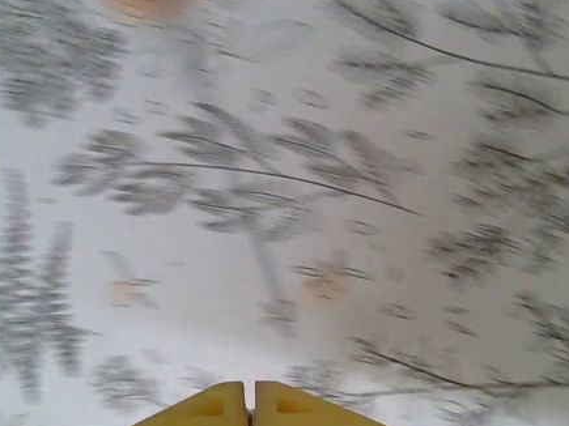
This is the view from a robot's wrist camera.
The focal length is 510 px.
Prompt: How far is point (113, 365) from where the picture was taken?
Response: 155 millimetres

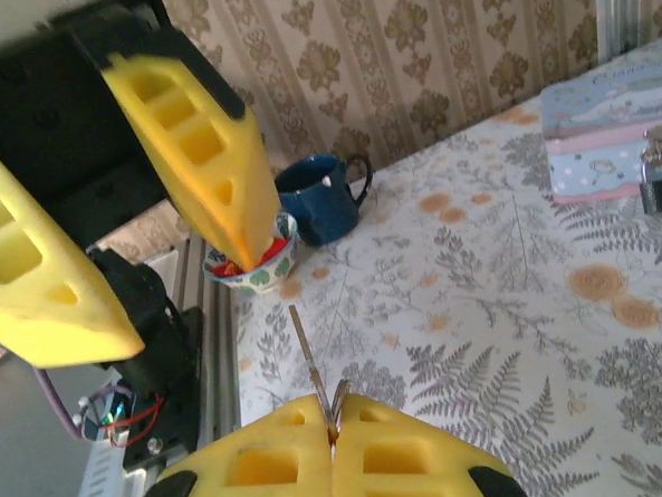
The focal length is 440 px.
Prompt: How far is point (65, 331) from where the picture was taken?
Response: 92 millimetres

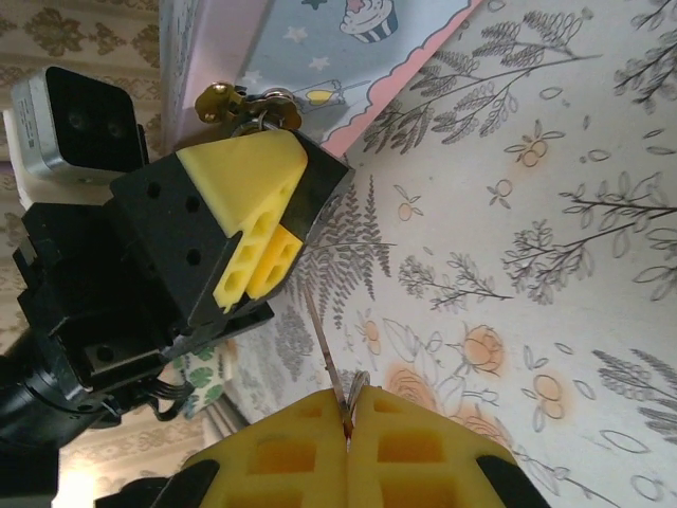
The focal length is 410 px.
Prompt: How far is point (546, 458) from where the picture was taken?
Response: 130 millimetres

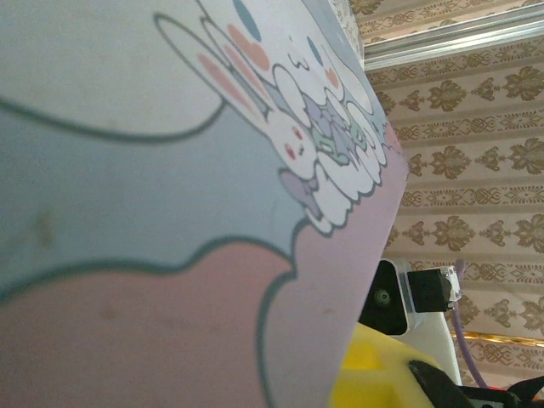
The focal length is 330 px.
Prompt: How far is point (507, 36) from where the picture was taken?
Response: 636 millimetres

